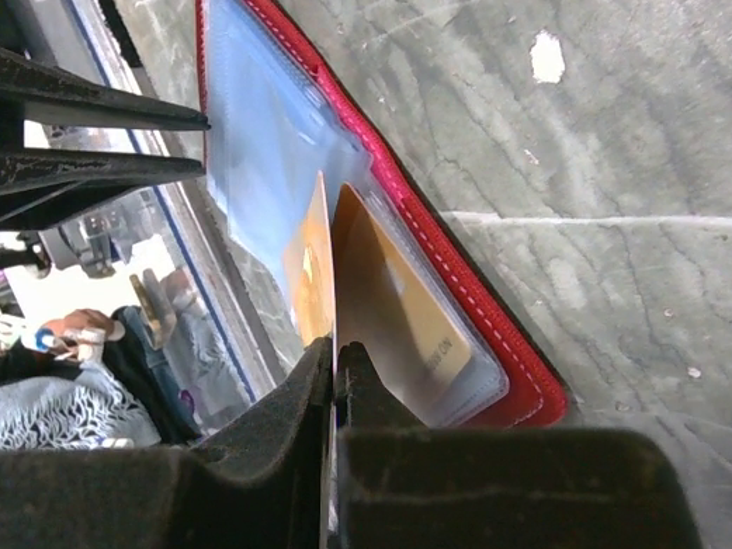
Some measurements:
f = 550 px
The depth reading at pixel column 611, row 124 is 84 mm.
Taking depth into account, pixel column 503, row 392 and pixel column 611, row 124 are 61 mm apart.
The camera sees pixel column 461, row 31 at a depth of 102 mm.
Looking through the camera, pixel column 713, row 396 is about 86 mm away.
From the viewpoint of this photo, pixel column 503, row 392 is 120 mm away.
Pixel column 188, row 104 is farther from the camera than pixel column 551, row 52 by 167 mm.
